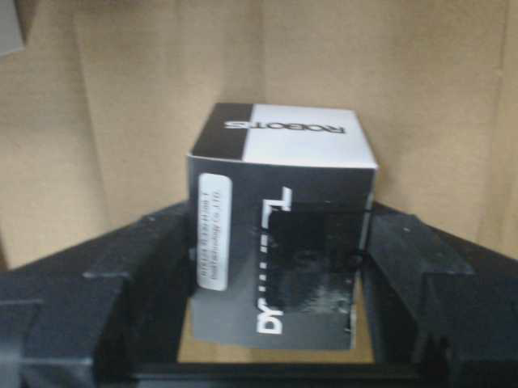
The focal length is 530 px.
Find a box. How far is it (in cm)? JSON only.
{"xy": [281, 175], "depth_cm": 13.0}
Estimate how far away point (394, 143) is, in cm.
18.1
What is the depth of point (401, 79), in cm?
17.2
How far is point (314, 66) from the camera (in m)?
0.17
